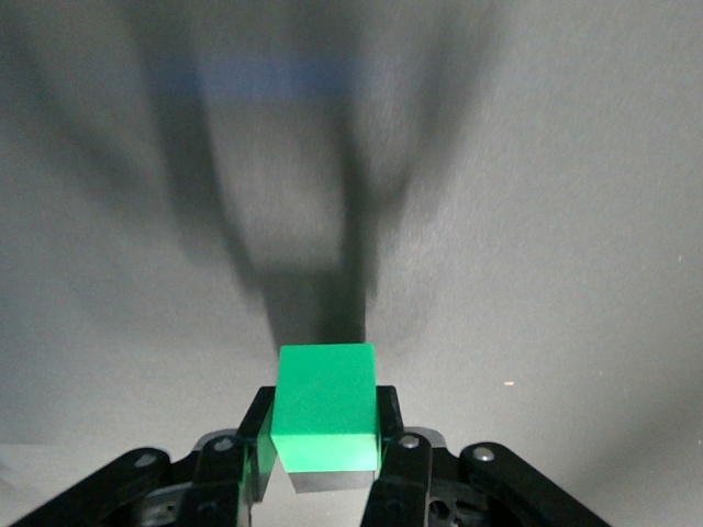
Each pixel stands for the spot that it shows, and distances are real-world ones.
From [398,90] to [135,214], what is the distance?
91 millimetres

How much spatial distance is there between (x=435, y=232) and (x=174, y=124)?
85 millimetres

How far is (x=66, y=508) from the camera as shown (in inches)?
3.67

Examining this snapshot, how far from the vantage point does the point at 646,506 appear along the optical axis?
1.066 ft

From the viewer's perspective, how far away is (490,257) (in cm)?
14.9

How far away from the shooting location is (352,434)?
134 mm

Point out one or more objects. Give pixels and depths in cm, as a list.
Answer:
- cube (325,408): 14.0 cm

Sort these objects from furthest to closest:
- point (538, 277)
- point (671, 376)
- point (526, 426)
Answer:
point (526, 426)
point (671, 376)
point (538, 277)

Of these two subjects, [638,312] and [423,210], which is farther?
[638,312]

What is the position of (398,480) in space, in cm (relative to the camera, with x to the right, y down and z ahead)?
(1.0, 4.8, 9.6)

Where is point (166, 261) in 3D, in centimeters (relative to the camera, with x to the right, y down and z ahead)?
(-6.7, -0.2, 15.1)

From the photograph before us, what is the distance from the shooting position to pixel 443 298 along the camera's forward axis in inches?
6.43

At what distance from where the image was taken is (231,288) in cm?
16.0

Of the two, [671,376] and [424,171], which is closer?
[424,171]

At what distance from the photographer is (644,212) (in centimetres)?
13.5

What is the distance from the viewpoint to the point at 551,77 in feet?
0.351

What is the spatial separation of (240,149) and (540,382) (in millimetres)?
173

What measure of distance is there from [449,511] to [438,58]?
11.3 cm
